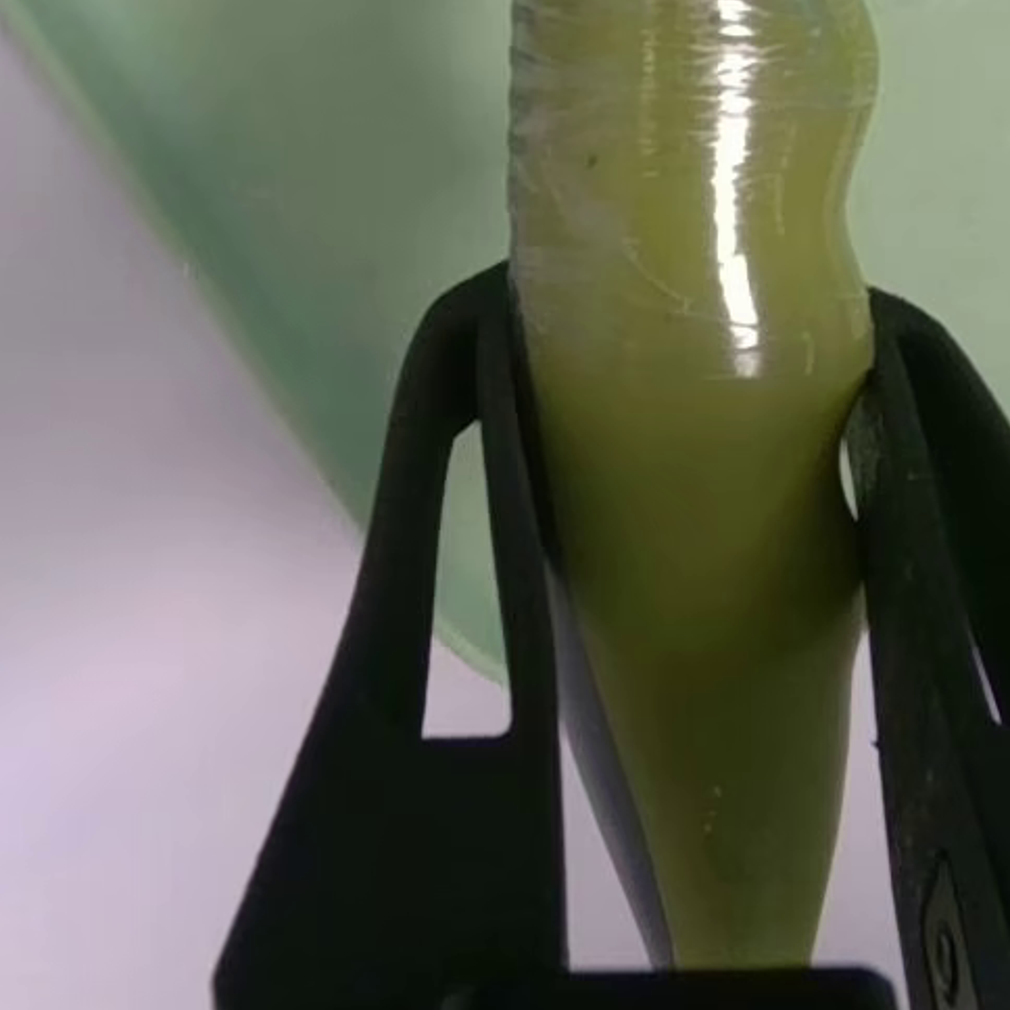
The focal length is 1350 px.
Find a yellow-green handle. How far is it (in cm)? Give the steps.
Location: (691, 36)
Endpoints: (522, 318), (868, 326)
Size in pixels = √((868 − 522)² + (326 − 318)²) = 346 px
Real size ≈ 3.0 cm
Depth = focal length × real size / size in pixels = 1350 × 3.0 / 346 = 11.7 cm
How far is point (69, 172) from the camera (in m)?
0.18
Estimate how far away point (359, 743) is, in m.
0.08
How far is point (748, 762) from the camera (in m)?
0.12
